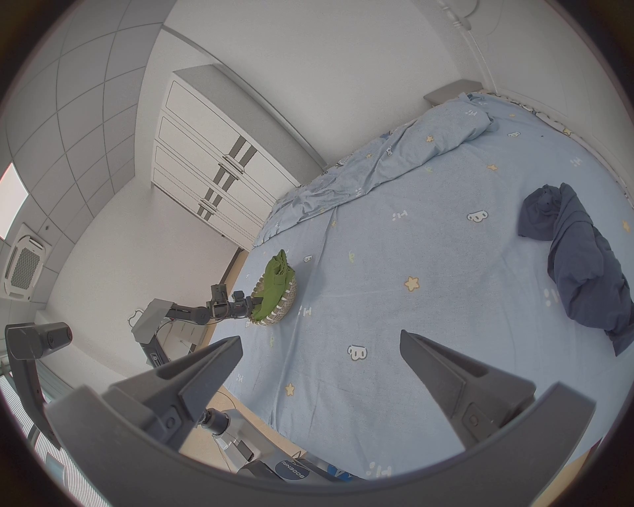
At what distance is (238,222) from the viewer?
6.757 ft

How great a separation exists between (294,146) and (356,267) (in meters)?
1.499

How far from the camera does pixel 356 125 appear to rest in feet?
4.287

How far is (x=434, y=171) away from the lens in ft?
1.600

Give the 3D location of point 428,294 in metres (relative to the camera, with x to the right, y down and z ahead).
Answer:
(0.237, 0.087, 0.319)

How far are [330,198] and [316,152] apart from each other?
1.081 meters

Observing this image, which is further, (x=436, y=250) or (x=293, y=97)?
(x=293, y=97)

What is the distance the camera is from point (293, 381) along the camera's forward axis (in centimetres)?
41.1

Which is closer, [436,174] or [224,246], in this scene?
[436,174]

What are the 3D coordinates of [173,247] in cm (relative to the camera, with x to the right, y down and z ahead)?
(-273.6, -12.7, 268.8)

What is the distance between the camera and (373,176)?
670 mm

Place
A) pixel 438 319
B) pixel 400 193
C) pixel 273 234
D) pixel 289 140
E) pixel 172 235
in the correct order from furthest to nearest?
pixel 172 235
pixel 289 140
pixel 273 234
pixel 400 193
pixel 438 319

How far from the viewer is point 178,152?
128.3 cm

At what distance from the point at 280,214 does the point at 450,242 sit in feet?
3.452

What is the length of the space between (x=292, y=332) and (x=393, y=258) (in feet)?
1.266

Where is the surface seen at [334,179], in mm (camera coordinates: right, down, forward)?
(98, -423, 930)

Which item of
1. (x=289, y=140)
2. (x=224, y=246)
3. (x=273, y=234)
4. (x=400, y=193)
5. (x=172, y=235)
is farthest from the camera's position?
(x=224, y=246)

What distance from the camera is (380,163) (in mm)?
657

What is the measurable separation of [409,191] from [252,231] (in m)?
1.993

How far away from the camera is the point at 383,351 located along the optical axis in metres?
0.317

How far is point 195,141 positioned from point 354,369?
1934 mm

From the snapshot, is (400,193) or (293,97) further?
(293,97)

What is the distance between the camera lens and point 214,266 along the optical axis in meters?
3.248
